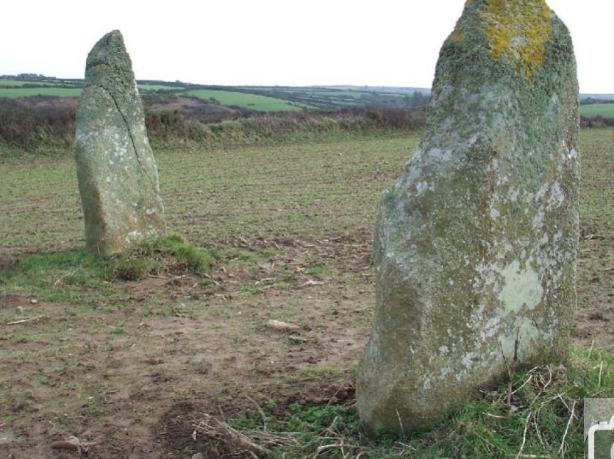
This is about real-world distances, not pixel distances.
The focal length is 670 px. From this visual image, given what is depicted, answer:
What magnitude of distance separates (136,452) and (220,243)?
633 cm

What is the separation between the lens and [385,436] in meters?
4.34

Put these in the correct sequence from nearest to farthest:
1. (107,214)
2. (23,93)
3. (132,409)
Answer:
1. (132,409)
2. (107,214)
3. (23,93)

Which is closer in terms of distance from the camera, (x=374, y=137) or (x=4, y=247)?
(x=4, y=247)

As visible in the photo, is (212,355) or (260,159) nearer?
(212,355)

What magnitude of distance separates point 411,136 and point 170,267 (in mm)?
25531

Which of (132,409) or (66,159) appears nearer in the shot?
(132,409)

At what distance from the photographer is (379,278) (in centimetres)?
430

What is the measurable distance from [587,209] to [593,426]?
9.92 metres

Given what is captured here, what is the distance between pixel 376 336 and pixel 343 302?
3.76 meters

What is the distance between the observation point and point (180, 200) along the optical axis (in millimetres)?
15399

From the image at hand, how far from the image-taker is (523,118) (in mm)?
4371

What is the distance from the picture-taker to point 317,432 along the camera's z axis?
4.59 metres

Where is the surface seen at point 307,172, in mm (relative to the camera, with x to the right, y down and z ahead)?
(2, -1676, 19913)

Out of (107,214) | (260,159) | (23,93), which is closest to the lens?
(107,214)

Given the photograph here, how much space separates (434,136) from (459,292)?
3.29ft

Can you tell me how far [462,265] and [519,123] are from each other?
3.33 ft

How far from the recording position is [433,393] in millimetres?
4236

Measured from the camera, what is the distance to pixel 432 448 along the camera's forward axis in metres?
4.14

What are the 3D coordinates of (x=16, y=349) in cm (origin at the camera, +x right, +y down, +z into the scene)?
(-286, 118, 672)

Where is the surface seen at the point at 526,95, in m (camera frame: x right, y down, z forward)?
(1.44, -0.88, 4.39)

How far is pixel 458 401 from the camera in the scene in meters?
4.35

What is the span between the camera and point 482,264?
169 inches
